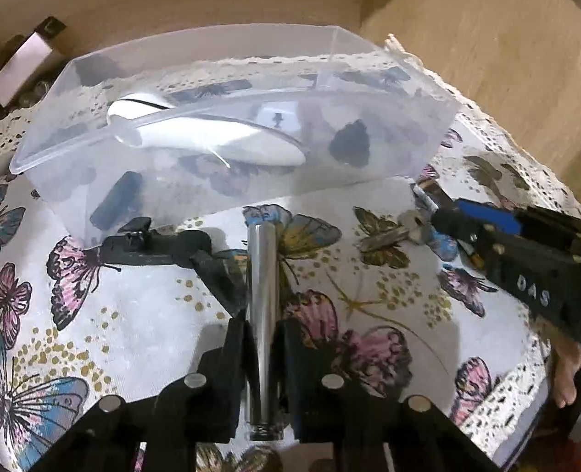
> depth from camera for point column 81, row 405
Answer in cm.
~8.2 centimeters
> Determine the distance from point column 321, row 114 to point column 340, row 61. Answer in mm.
~163 millimeters
